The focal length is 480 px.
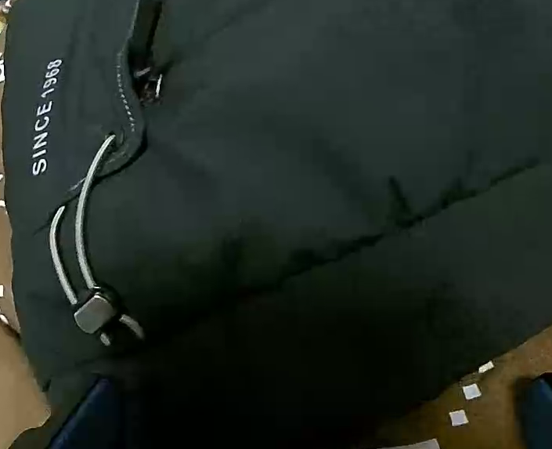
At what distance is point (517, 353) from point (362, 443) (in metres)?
0.041

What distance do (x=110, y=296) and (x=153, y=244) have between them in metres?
0.016

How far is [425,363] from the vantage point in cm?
9.6

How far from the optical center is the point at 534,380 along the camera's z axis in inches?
3.42

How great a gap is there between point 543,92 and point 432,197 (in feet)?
0.138

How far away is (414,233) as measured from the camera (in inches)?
3.95

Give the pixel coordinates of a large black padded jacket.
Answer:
(392, 65)

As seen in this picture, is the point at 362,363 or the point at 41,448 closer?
the point at 41,448

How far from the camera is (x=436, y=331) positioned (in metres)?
0.096

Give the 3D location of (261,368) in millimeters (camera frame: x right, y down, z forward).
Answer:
(-3, 31, 99)

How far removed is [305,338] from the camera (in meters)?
0.099

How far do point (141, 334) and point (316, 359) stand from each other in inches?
1.61

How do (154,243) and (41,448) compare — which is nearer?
(41,448)

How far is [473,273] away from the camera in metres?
0.097

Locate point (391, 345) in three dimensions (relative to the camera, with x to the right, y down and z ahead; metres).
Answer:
(0.024, 0.026, 0.097)

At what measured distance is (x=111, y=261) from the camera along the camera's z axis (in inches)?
4.31

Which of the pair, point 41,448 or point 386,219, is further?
point 386,219

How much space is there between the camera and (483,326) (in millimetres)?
95

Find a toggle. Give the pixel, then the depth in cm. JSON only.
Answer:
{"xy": [95, 312], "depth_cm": 10.5}
